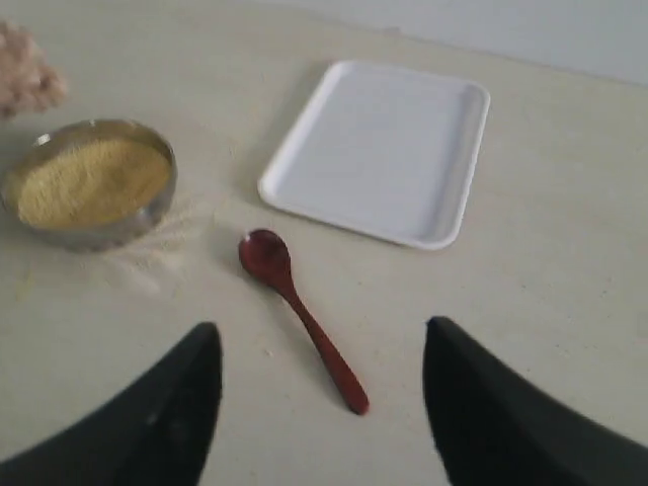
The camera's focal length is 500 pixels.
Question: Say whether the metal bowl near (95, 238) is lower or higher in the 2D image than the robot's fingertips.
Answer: In the 2D image, the metal bowl near (95, 238) appears higher than the robot's fingertips.

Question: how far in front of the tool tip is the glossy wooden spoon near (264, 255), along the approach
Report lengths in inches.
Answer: For the fingertips to be even with the glossy wooden spoon near (264, 255), the arm must advance 11 inches.

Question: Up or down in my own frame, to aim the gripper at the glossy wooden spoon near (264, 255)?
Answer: In the tool frame, the vertical direction toward the glossy wooden spoon near (264, 255) is down.

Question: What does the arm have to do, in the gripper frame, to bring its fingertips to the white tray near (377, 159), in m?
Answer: The fingertips will meet the white tray near (377, 159) after a gripper-frame move of 0.06 meters right, 0.05 meters down and 0.41 meters forward.

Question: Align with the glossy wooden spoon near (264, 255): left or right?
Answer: With respect to the fingers, the glossy wooden spoon near (264, 255) is located on the left.

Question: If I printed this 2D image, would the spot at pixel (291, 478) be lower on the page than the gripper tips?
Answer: Yes.

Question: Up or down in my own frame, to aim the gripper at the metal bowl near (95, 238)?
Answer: For pointing at the metal bowl near (95, 238), the required vertical shift in the gripper's frame is down.

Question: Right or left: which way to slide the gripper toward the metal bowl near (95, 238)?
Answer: The lateral correction needed for the metal bowl near (95, 238) is to the left.

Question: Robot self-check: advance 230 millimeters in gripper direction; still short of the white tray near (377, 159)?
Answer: Yes

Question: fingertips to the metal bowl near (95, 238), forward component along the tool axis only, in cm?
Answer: To be level with the metal bowl near (95, 238), the gripper must still advance 27 centimeters.

